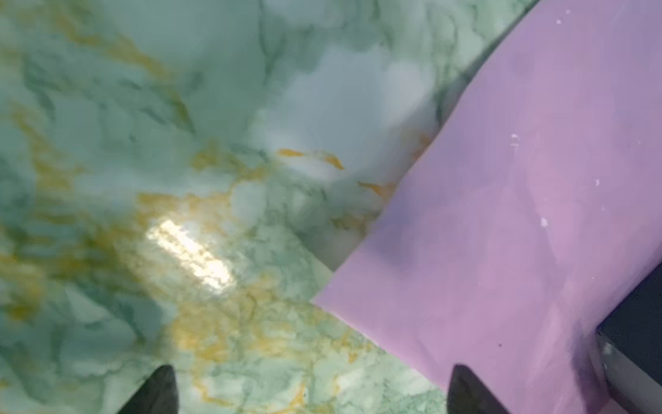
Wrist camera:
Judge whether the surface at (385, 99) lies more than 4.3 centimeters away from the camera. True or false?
true
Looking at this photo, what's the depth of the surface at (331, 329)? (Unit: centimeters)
13.4 centimeters
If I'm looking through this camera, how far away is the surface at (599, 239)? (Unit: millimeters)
191 millimeters
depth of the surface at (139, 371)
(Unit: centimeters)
10.6 centimeters
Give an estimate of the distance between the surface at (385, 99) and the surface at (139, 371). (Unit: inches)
3.6 inches
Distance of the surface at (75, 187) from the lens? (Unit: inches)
3.0 inches
